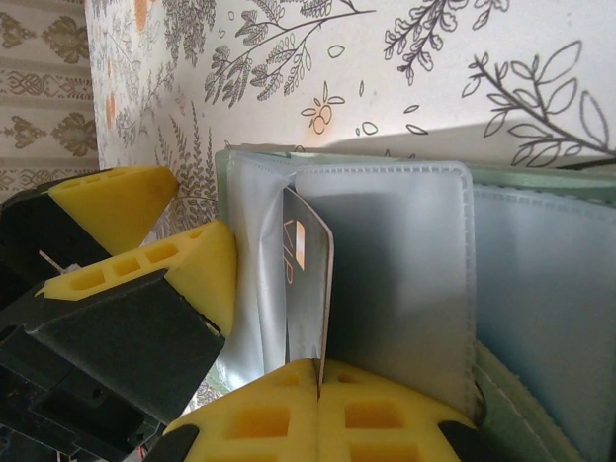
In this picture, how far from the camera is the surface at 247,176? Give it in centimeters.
13 cm.
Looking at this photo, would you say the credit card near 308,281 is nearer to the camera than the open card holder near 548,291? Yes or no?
No.
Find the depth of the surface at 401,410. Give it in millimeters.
69 mm.
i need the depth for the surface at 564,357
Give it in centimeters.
6 cm.
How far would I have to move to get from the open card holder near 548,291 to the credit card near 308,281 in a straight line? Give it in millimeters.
53 mm.
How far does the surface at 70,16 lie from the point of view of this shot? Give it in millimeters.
590 mm.
